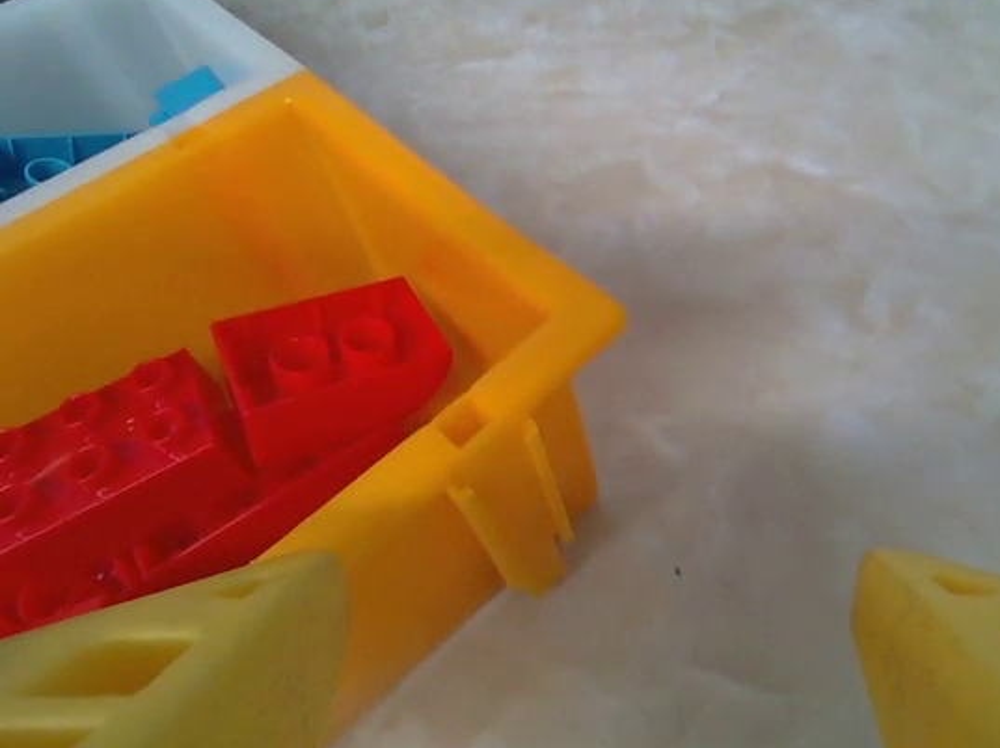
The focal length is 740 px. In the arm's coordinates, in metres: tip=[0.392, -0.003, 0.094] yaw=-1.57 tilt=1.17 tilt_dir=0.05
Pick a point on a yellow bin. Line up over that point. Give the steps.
Yellow bin: pixel (287, 200)
Where the gripper would land: (646, 731)
Error right in the image ≈ -0.083 m
Error up in the image ≈ 0.113 m
Image right, in the arm's axes = (cos(yaw), sin(yaw)) = (cos(-1.57), sin(-1.57)) = (0.001, -1.000)
Image up, in the arm's axes = (-sin(yaw), cos(yaw)) = (1.000, 0.001)
Move = error right × image right + error up × image up = -0.083 × (0.001, -1.000) + 0.113 × (1.000, 0.001) = (0.113, 0.083) m
Target = tip + move = (0.392, -0.003) + (0.113, 0.083) = (0.505, 0.080) m
Distance to move = √(0.113² + 0.083²) = 0.140 m
Already lined up (within 0.02 m)? 0.140 ≥ 0.02, so no
